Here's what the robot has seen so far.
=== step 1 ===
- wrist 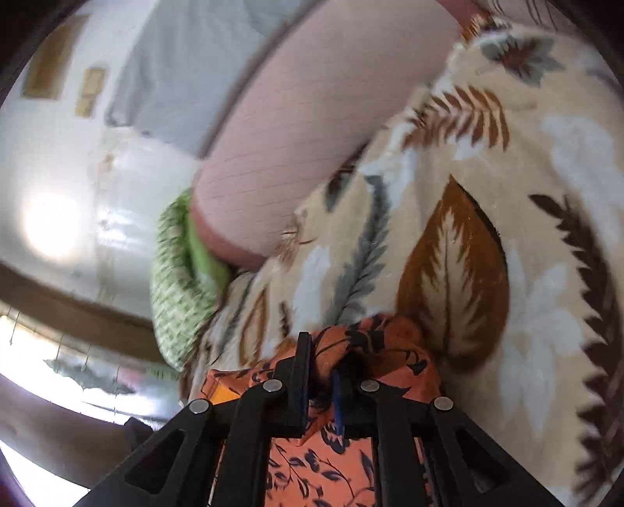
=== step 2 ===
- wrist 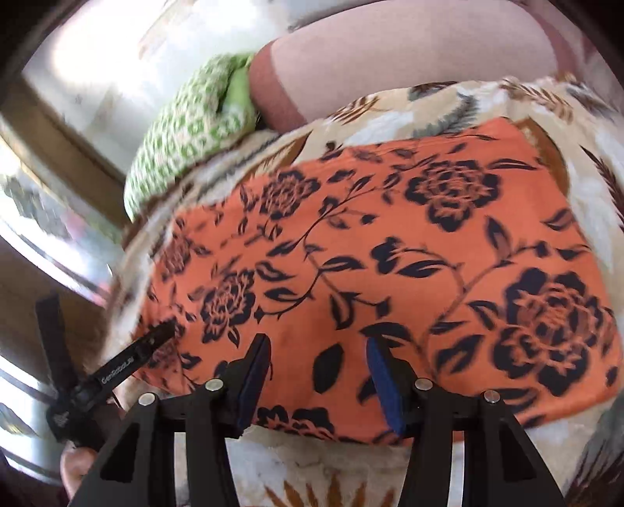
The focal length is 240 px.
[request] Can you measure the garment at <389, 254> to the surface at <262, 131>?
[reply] About 46.6cm
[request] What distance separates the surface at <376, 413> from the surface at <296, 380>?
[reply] About 5.3cm
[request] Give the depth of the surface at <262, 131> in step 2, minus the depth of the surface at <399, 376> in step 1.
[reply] 35.7cm
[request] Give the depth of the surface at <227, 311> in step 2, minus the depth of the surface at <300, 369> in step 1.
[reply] 10.7cm
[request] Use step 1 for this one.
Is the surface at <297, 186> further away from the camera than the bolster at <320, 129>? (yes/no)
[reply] Yes
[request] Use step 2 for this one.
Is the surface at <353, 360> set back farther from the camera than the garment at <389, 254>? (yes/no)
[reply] No
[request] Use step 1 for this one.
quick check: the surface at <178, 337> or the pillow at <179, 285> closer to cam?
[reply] The pillow at <179, 285>
